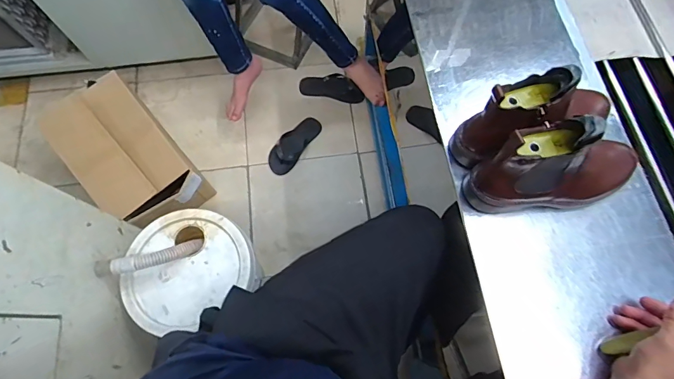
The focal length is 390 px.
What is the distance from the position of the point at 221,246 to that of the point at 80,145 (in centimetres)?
58.1

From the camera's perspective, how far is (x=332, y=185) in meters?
1.38

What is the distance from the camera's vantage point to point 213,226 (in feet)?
3.23

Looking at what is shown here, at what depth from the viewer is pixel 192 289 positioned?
0.93 meters

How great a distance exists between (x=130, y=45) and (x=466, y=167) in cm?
119.9

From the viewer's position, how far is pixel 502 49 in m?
0.69

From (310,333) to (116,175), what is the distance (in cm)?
90.2

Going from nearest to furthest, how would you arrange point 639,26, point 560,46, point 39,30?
point 560,46 → point 639,26 → point 39,30

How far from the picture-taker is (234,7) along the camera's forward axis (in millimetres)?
1459

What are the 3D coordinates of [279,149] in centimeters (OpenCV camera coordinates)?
(-19.4, -13.6, 134.6)

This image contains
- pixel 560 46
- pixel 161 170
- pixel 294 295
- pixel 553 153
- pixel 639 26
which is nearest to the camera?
pixel 553 153

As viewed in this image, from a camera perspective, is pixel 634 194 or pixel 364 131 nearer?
pixel 634 194

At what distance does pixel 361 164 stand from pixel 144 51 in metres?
0.82

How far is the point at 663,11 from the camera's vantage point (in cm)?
76.1

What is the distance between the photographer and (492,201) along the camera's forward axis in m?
0.55

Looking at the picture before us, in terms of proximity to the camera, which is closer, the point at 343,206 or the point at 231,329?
the point at 231,329

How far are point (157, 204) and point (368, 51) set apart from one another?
2.614 ft

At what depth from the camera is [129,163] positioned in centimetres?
116.5

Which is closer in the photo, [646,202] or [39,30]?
[646,202]

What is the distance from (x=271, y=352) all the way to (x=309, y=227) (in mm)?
842

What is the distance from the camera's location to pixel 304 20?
1031 mm

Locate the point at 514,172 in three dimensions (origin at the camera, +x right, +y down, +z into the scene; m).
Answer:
(0.227, -0.022, 0.495)

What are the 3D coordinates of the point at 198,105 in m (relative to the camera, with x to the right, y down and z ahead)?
(-0.511, -0.310, 1.458)
